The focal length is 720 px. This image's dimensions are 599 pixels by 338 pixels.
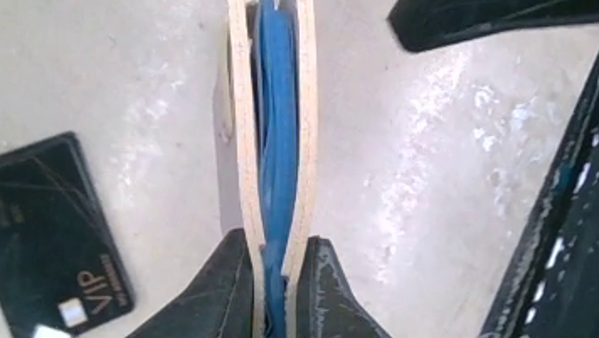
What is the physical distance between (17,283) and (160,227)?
0.223 feet

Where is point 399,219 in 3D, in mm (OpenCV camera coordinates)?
(53, 26, 381)

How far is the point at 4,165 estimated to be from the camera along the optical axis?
1.091 feet

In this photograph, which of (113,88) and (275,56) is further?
(113,88)

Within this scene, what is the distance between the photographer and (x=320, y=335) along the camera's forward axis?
0.302 feet

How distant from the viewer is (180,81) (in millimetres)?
362

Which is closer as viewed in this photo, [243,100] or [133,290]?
[243,100]

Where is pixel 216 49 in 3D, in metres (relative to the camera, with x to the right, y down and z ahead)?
(-0.042, -0.061, 0.366)

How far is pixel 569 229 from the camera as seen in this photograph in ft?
1.305

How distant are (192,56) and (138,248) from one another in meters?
0.098

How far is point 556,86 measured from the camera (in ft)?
1.333

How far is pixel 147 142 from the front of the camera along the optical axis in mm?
356

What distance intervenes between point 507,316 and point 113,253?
208mm

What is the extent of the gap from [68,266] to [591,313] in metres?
0.274

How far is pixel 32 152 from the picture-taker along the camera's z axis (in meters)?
0.336

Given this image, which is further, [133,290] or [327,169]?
[327,169]

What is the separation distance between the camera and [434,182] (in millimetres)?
386

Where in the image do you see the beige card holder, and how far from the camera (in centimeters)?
(266, 86), 12.8 centimeters
